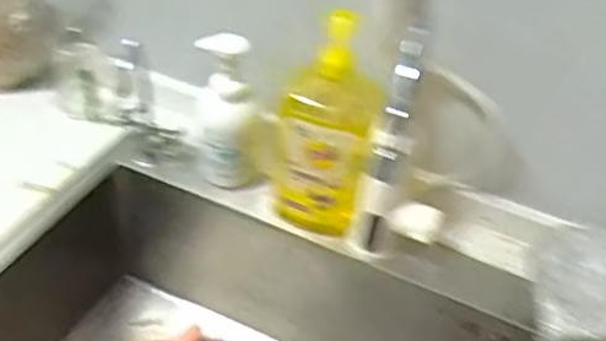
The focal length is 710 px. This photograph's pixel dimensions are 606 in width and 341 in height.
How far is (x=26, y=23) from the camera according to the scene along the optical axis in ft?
3.101

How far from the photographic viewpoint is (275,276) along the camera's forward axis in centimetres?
103.5

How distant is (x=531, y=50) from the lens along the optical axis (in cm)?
73.0

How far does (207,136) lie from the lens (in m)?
0.901

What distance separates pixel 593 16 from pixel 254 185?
0.465 m

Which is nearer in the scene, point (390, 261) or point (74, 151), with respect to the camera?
point (390, 261)

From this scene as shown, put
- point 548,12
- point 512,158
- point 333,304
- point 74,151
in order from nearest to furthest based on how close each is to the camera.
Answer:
1. point 548,12
2. point 512,158
3. point 74,151
4. point 333,304

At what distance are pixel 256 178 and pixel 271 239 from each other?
106 millimetres

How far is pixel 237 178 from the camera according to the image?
94.1 centimetres

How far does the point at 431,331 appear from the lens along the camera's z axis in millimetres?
1060

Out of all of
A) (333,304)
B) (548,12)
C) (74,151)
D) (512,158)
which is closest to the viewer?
(548,12)

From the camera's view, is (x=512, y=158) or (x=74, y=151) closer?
(x=512, y=158)

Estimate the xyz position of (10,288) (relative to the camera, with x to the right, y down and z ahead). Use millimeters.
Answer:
(-322, 130, 786)

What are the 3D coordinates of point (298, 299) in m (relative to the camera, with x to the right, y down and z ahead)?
(-0.006, 0.192, 1.058)

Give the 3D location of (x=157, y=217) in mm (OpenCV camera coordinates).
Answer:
(-191, 62, 937)

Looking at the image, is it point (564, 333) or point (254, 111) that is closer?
point (564, 333)

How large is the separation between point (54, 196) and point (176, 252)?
0.185m

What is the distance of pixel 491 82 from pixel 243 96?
0.281m

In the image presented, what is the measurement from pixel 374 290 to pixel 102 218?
0.410 meters

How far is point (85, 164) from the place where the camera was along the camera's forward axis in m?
0.924

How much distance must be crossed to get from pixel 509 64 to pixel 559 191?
163 mm

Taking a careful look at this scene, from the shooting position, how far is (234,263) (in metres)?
1.010

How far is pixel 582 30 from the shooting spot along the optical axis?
0.698 meters
